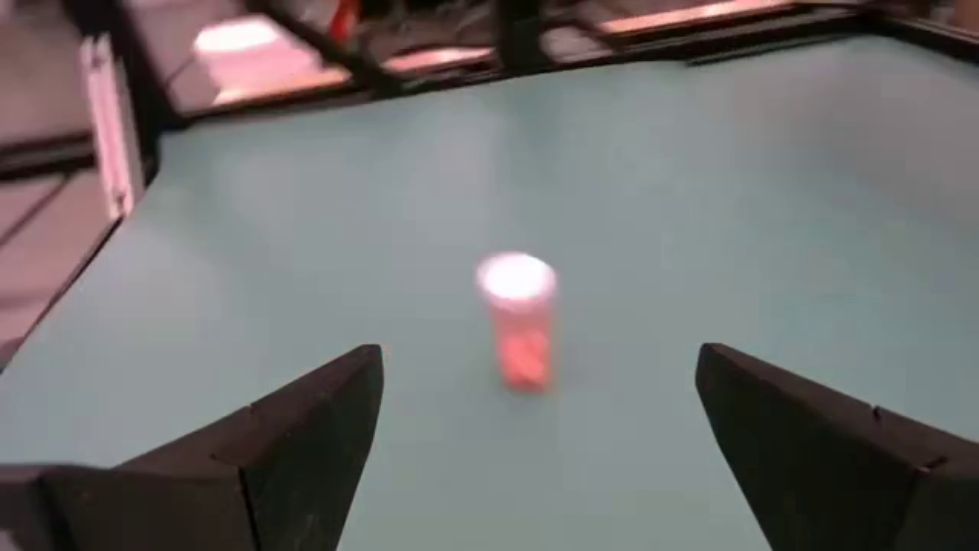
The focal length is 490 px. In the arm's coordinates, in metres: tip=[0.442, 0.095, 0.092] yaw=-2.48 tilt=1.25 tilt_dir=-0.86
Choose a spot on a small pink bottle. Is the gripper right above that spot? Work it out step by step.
Small pink bottle: pixel (514, 276)
Where the gripper would land: (561, 546)
Gap right in the picture ≈ -0.007 m
Gap up in the picture ≈ 0.074 m
Picture right, in the arm's axes = (cos(yaw), sin(yaw)) = (cos(-2.48), sin(-2.48)) = (-0.789, -0.614)
Picture up, in the arm's axes = (-sin(yaw), cos(yaw)) = (0.614, -0.789)
Move = gap right · picture right + gap up · picture up = -0.007 · (-0.789, -0.614) + 0.074 · (0.614, -0.789) = (0.051, -0.054) m
Goal = tip + move = (0.442, 0.095) + (0.051, -0.054) = (0.493, 0.041) m
Distance to move = √(0.051² + (-0.054)²) = 0.074 m
Lined up (within 0.02 m)? 0.074 ≥ 0.02, so no
